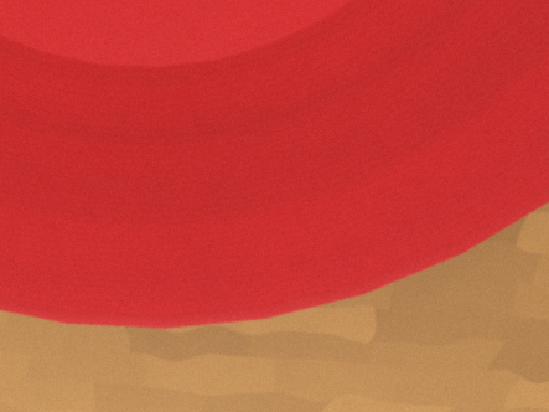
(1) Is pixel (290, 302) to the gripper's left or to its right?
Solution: Right.
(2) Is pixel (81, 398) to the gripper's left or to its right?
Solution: Left.
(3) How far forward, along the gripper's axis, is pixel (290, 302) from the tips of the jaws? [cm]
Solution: 6.8 centimetres.
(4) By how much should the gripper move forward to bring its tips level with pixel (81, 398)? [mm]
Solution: 84 millimetres.
